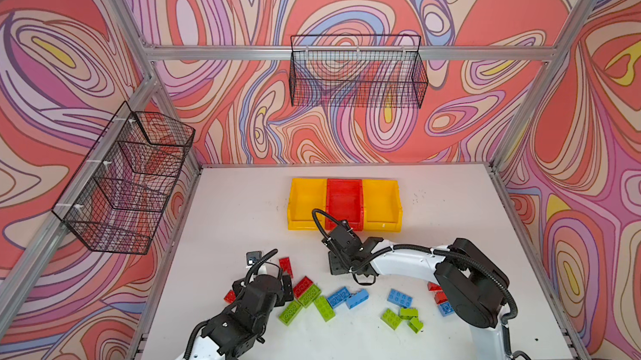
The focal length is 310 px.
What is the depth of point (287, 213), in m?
1.014
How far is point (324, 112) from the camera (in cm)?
111.9
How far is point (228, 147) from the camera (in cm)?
122.1
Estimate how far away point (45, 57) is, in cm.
61.8
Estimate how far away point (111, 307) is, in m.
0.798
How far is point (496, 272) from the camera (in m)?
0.541
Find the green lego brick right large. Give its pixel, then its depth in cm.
(393, 320), 84.0 cm
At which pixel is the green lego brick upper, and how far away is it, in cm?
(310, 294), 88.3 cm
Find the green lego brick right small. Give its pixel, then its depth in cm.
(411, 313), 85.1 cm
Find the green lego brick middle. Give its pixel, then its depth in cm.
(326, 311), 85.9 cm
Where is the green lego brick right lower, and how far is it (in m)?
(416, 325), 0.825 m
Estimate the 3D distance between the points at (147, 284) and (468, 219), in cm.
105.2
